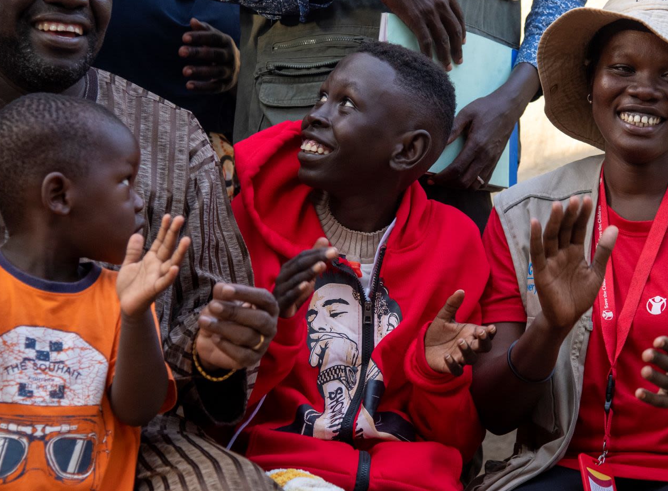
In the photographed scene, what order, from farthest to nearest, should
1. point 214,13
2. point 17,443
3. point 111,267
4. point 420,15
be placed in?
point 214,13, point 420,15, point 111,267, point 17,443

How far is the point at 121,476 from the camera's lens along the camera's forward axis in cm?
226

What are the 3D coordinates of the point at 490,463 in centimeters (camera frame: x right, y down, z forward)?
(44, 61, 301)

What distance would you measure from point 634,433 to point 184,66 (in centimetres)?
185

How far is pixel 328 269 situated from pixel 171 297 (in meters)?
0.47

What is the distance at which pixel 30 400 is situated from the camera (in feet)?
7.03

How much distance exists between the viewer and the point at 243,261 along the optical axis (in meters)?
2.75

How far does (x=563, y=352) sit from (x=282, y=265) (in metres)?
0.77

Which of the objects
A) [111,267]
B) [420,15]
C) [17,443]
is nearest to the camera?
[17,443]

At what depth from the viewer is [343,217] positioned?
301 centimetres

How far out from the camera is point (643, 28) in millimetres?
2865

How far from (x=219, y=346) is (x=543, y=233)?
33.2 inches

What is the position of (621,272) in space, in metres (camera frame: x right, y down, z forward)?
(0.76, 0.07, 2.85)

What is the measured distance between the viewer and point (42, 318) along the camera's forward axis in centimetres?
220

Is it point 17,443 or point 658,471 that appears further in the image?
point 658,471

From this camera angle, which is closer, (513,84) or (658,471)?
(658,471)

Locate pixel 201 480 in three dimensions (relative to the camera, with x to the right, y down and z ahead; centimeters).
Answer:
(-27, 49, 222)

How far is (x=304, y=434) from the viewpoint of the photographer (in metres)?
2.71

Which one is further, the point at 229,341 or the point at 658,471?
the point at 658,471

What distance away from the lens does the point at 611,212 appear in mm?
2937

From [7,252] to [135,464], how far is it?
52 centimetres

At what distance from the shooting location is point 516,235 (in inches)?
118

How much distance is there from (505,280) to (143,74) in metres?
1.39
